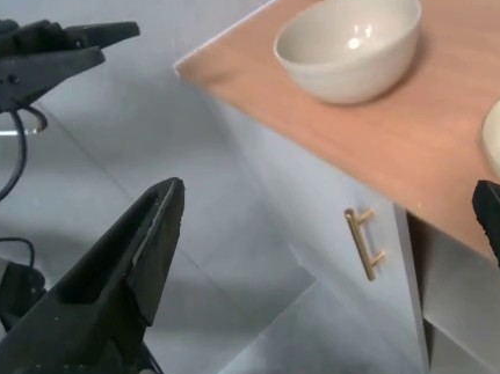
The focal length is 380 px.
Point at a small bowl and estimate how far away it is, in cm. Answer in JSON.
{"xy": [345, 44], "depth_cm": 44.3}
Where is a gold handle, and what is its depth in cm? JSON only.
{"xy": [355, 221], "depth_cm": 40.6}
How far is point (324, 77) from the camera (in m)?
0.333
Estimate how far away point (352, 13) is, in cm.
42.2
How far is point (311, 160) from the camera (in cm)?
42.6
